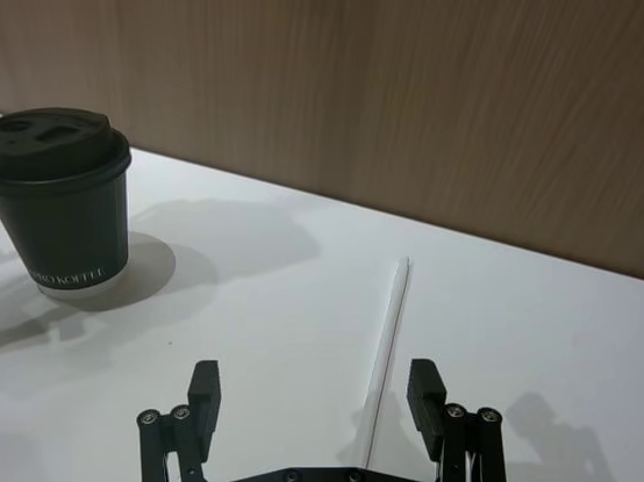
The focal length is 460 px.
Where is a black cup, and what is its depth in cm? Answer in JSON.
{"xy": [63, 220], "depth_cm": 26.5}
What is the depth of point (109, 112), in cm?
50.0
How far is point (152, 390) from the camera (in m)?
0.259
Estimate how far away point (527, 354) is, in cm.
30.6
